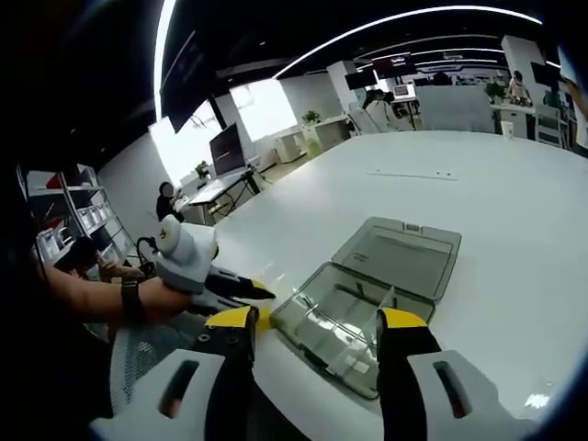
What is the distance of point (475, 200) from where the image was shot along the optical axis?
0.299 m

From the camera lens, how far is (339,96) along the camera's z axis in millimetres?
5289

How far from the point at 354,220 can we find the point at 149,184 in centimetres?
439.3

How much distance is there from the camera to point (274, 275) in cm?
36.0

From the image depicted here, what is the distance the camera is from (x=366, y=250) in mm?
285

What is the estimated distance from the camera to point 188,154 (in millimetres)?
3400

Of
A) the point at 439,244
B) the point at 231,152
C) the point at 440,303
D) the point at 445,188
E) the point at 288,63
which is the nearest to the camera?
the point at 440,303

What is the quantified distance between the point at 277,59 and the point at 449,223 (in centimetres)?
514.1

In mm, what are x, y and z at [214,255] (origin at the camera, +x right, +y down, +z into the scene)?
(-113, 38, 208)

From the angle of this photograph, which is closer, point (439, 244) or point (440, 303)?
point (440, 303)

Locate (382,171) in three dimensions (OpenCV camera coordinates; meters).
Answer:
(0.234, -0.170, 0.576)

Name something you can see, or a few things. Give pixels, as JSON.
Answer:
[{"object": "dark wristband", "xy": [131, 299]}]

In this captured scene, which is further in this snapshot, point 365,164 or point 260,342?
point 365,164

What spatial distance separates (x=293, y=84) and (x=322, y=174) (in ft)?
18.424

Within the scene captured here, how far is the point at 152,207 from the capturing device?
3106 mm

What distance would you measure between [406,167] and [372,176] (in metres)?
0.117

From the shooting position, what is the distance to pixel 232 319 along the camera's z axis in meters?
0.088

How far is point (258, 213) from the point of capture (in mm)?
658
